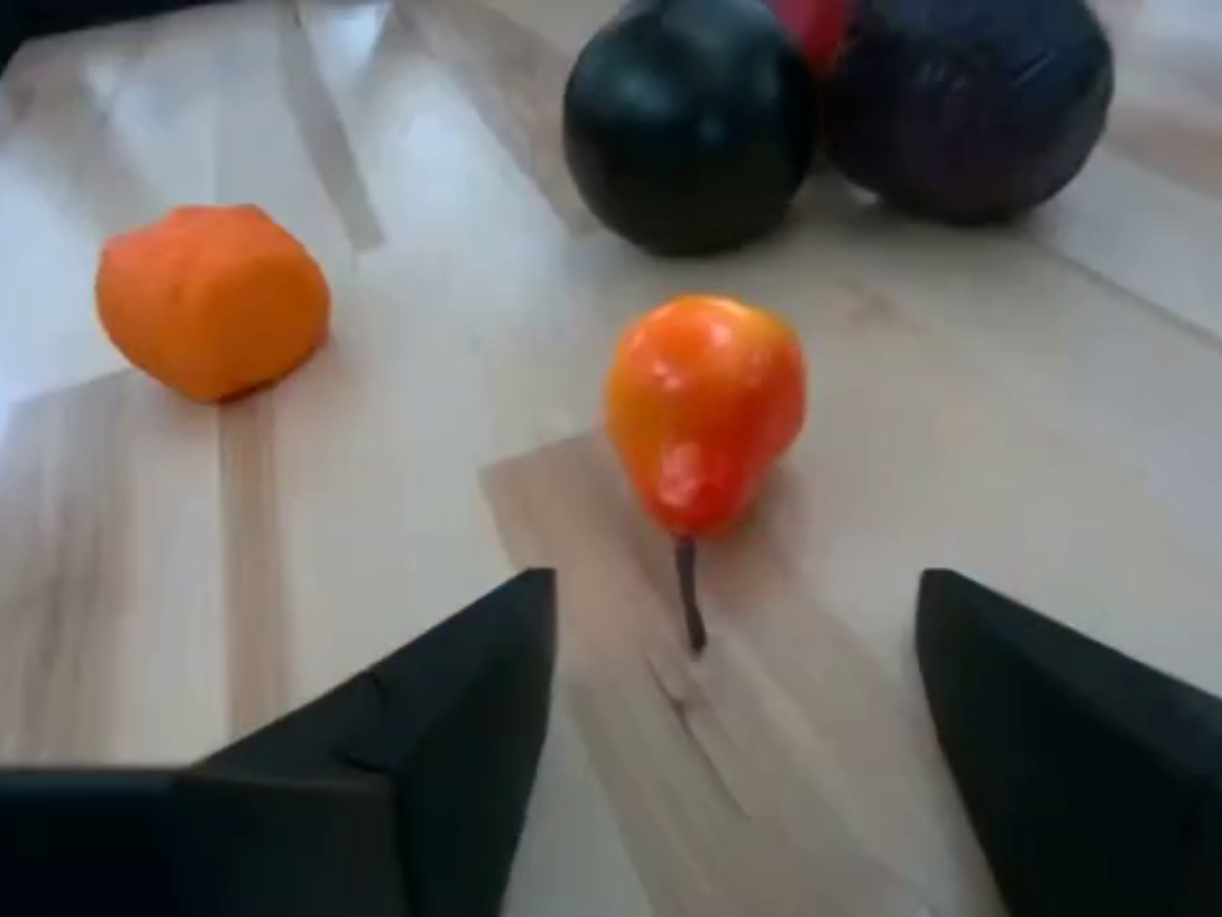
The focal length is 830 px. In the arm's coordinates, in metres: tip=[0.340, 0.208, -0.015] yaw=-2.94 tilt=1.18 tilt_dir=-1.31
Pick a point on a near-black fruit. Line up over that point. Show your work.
Near-black fruit: pixel (691, 98)
Going straight down, the gripper lands at: (740, 603)
Gap right in the image ≈ 0.000 m
Gap up in the image ≈ 0.102 m
Image right, in the arm's axes = (cos(yaw), sin(yaw)) = (cos(-2.94), sin(-2.94)) = (-0.980, -0.200)
Image up, in the arm's axes = (-sin(yaw), cos(yaw)) = (0.200, -0.980)
Move = gap right · image right + gap up · image up = 0.000 · (-0.980, -0.200) + 0.102 · (0.200, -0.980) = (0.020, -0.100) m
Target = tip + move = (0.340, 0.208) + (0.020, -0.100) = (0.360, 0.108) m
Length of the move = √(0.020² + (-0.100)²) = 0.102 m
Lined up already (within 0.02 m)? 0.102 ≥ 0.02, so no
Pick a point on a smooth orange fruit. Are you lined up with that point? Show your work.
Smooth orange fruit: pixel (210, 289)
Going straight down, the gripper lands at: (740, 603)
Gap right in the image ≈ -0.092 m
Gap up in the image ≈ 0.067 m
Image right, in the arm's axes = (cos(yaw), sin(yaw)) = (cos(-2.94), sin(-2.94)) = (-0.980, -0.200)
Image up, in the arm's axes = (-sin(yaw), cos(yaw)) = (0.200, -0.980)
Move = gap right · image right + gap up · image up = -0.092 · (-0.980, -0.200) + 0.067 · (0.200, -0.980) = (0.104, -0.047) m
Target = tip + move = (0.340, 0.208) + (0.104, -0.047) = (0.444, 0.161) m
Length of the move = √(0.104² + (-0.047)²) = 0.114 m
Lined up (within 0.02 m)? 0.114 ≥ 0.02, so no
